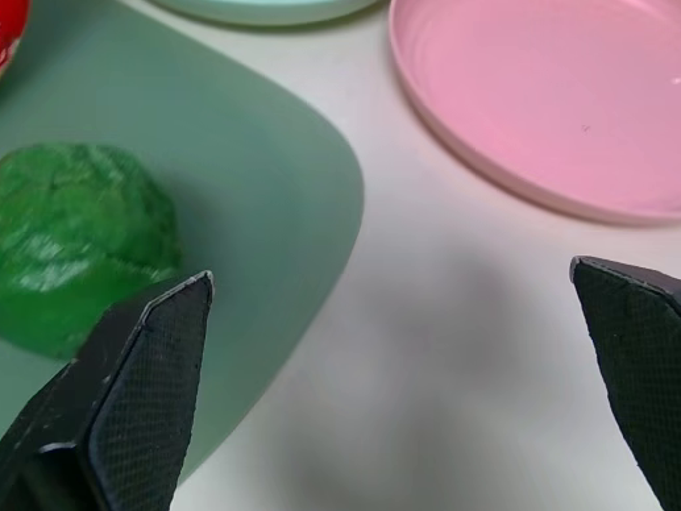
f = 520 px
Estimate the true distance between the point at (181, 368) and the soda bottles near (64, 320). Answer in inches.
I can't see the soda bottles here.
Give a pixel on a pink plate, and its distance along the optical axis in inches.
(586, 83), 10.7 inches
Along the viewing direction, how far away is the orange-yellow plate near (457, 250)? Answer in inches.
I don't see an orange-yellow plate.
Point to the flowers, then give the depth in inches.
I don't see the flowers anywhere in the frame.
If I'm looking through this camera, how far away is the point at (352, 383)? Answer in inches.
Looks like 6.7 inches.
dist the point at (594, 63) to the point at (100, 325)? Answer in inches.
Straight line: 11.6 inches.
